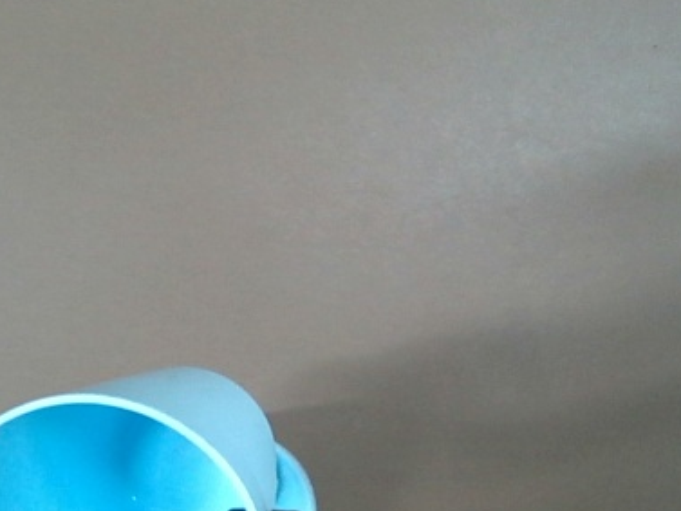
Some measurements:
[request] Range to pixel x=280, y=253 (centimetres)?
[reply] 37.7 centimeters
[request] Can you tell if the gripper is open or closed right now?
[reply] No, the gripper's jaws can't be made out clearly enough to tell whether it is open or closed.
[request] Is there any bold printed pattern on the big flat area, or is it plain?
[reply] It looks plain, with no bold printed pattern on it.
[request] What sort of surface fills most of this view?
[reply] Most of the view is a flat, brownish-grey surface with soft shadows across it.
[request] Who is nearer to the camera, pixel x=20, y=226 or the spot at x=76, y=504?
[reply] the spot at x=76, y=504
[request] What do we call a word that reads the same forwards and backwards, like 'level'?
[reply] A word that reads the same in both directions is called a palindrome.
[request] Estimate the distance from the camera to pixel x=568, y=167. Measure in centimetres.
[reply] 40.9 centimeters
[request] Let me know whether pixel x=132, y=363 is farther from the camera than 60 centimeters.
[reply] no
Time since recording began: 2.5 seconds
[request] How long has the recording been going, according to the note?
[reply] The recording has been going for 2.5 seconds.
